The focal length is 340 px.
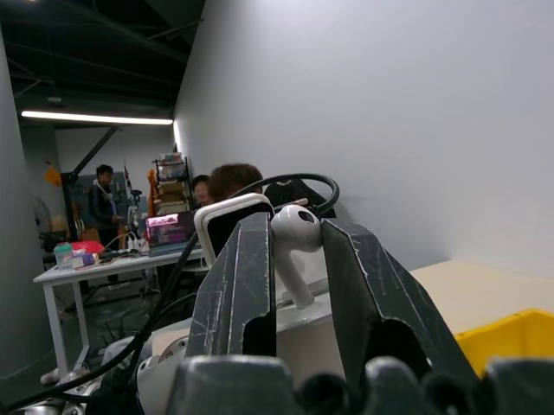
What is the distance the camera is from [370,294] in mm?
64

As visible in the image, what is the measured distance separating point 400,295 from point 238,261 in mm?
32

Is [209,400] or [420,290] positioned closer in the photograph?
[209,400]

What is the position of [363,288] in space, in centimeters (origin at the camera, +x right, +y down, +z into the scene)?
(1.7, 1.6, 6.6)

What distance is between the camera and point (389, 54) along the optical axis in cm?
98.1

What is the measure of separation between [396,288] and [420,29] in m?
0.996

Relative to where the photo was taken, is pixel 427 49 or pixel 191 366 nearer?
pixel 191 366

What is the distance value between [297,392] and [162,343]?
232mm

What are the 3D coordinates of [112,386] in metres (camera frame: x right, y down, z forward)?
(-0.113, 0.127, 0.238)

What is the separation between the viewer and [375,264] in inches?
2.73

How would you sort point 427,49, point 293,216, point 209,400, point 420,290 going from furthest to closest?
1. point 427,49
2. point 293,216
3. point 420,290
4. point 209,400

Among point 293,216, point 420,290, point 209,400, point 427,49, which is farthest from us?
point 427,49

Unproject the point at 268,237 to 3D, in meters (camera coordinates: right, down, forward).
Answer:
(-0.001, 0.007, 0.079)

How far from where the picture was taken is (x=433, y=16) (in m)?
0.830

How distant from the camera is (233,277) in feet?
0.214

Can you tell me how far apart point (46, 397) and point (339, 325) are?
0.893 feet

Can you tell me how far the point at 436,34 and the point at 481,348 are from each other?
2.489 feet

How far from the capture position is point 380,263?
0.070m

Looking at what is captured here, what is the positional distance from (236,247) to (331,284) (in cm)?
3.0

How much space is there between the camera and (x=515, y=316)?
0.392 metres

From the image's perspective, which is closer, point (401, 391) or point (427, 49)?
point (401, 391)

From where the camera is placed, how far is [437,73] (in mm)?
838

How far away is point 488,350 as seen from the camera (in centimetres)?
36.8
